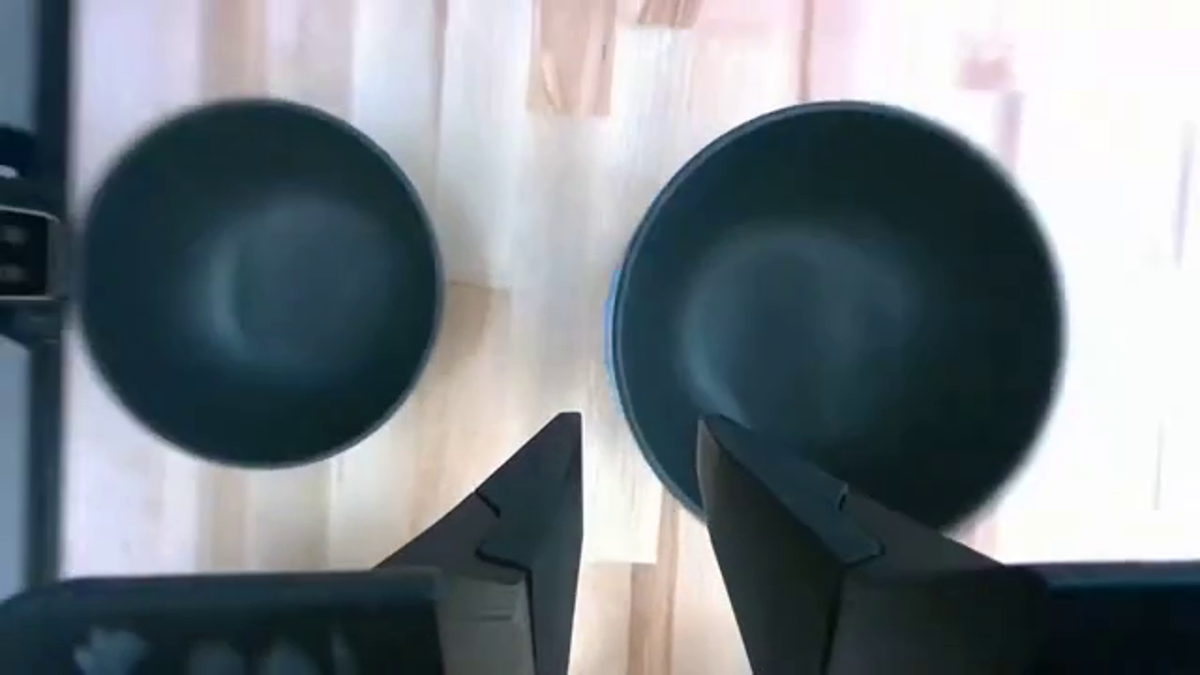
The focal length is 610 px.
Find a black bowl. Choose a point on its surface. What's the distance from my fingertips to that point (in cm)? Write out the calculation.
Where the fingertips would meet: at (656, 440), depth ≈ 10.9 cm
Black bowl: at (259, 312), depth ≈ 29.6 cm
Forward = object depth − fingertip depth = 29.6 − 10.9 = 18.7 cm
Right of the fingertips ≈ -17.5 cm
Down from the fingertips ≈ -3.0 cm
Total distance = √(forward² + right² + down²) = √(18.7² + (-17.5)² + (-3.0)²) = 25.8 cm
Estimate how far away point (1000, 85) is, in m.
0.320
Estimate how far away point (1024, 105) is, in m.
0.321
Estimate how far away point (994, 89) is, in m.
0.320
